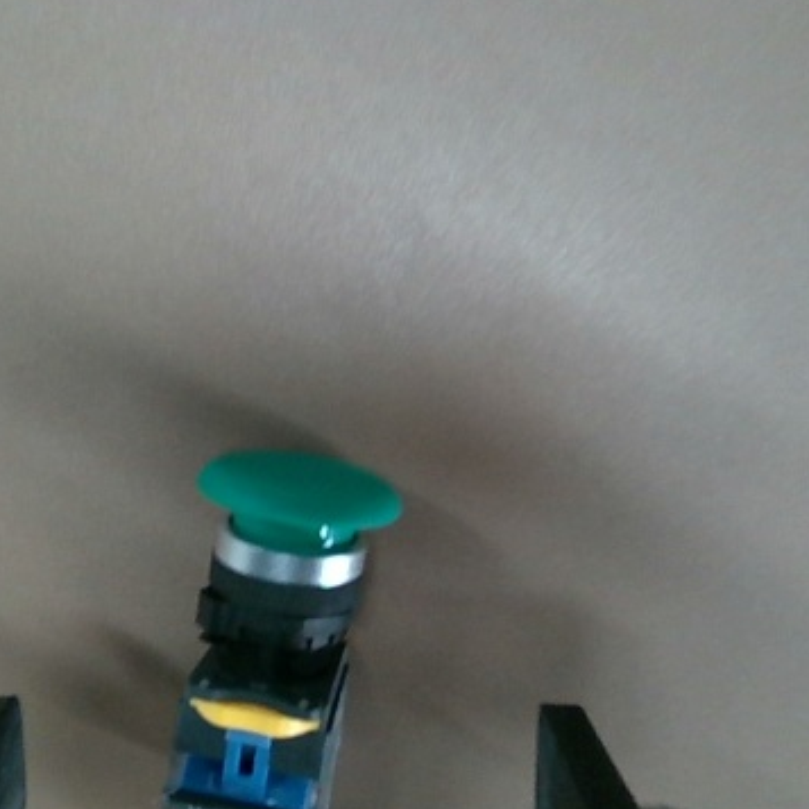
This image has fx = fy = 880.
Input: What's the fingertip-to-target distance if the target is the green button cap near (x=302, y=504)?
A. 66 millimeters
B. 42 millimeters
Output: B. 42 millimeters
